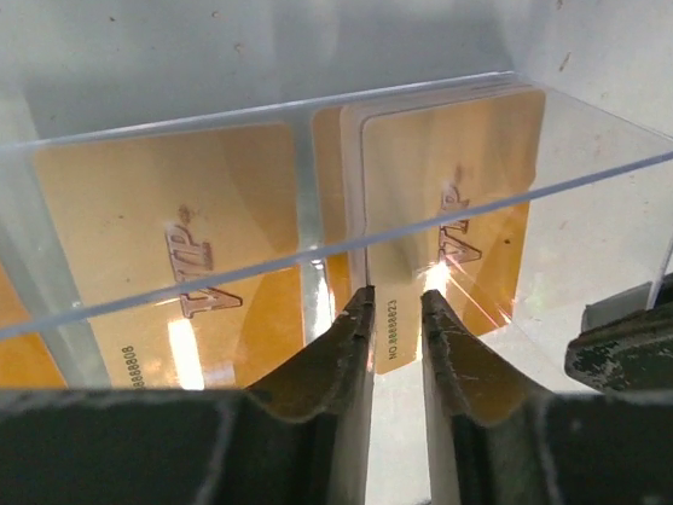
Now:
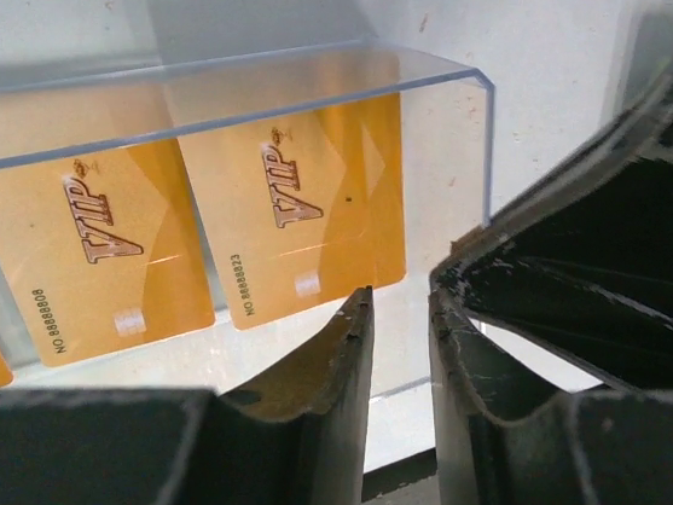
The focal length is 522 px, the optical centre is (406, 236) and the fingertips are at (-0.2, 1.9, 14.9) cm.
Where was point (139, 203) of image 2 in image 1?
[245, 252]
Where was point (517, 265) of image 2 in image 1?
out of view
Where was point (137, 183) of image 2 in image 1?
[245, 230]
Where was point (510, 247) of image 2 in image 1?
out of view
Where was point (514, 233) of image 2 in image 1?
out of view
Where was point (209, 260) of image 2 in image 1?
[308, 309]
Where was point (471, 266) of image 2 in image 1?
[630, 350]
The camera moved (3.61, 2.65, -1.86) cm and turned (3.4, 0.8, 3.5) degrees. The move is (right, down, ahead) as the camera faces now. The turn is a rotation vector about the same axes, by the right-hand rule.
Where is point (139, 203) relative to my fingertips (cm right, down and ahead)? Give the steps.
Same point in image 1: (245, 252)
Lens distortion: small
Corrected for the turn = (245, 252) rotated by (-3.4, -0.8, -3.5) degrees = (239, 293)
Shift in x = 239 - 139 = 100 px
Pixels from centre = 239 - 406 = -167 px
Depth = (focal length · move right - pixels from centre · move ahead) / shift = (522 · 3.61 - (-167) · (-1.86)) / 100 = (1884.42 - 310.62) / 100 = 1573.8 / 100 = 15.7 cm
Right of the camera = (x - centre x) · depth / focal length = (139 - 406) · 15.7 / 522 = -8.0 cm
Down from the camera = (y - centre y) · depth / focal length = (203 - 236) · 15.7 / 522 = -1.0 cm
From the fingertips = (right, down, depth) - fingertips = (-8.0, -1.0, 15.7) - (-0.2, 1.9, 14.9) = (-7.8, -2.9, 0.8) cm
If I closed now, would that point be between the fingertips? no
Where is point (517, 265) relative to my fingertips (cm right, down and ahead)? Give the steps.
Same point in image 1: out of view, so can't triangulate
Depth by eye ≈ 13.9 cm
Right of the camera = (x - centre x) · depth / focal length = (517 - 406) · 13.9 / 522 = 3.0 cm
Down from the camera = (y - centre y) · depth / focal length = (265 - 236) · 13.9 / 522 = 0.8 cm
From the fingertips = (right, down, depth) - fingertips = (3.0, 0.8, 13.9) - (-0.2, 1.9, 14.9) = (3.2, -1.1, -1.0) cm
If I closed now, would that point be between the fingertips? maybe
